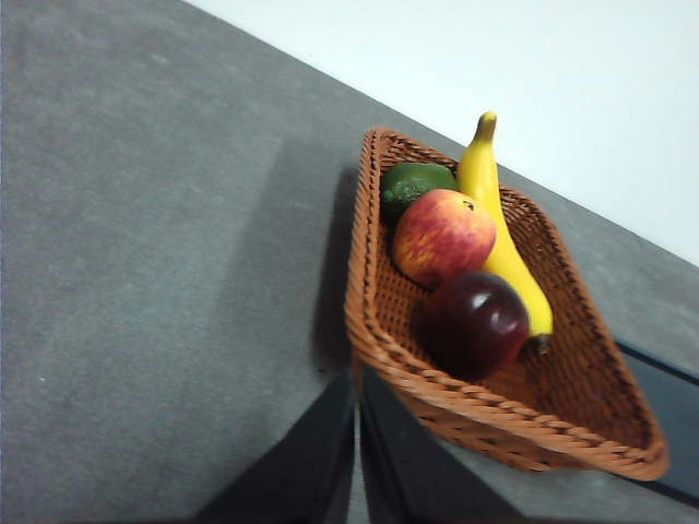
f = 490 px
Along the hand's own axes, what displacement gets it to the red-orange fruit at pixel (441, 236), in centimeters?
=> Right 5.6 centimeters, down 3.0 centimeters, forward 21.6 centimeters
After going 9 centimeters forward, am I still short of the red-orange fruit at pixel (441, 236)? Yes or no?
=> Yes
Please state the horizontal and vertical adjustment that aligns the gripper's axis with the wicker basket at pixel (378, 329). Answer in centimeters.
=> Right 0.9 centimeters, down 3.8 centimeters
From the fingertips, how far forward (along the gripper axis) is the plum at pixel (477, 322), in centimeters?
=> 14.9 centimeters
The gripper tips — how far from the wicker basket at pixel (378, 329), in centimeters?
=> 10.6 centimeters
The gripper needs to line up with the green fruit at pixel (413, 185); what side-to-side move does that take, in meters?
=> Right 0.043 meters
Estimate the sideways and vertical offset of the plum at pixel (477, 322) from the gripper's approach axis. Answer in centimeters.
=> Right 6.8 centimeters, down 6.1 centimeters
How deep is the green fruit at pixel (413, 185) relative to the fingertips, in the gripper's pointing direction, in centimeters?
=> 28.3 centimeters
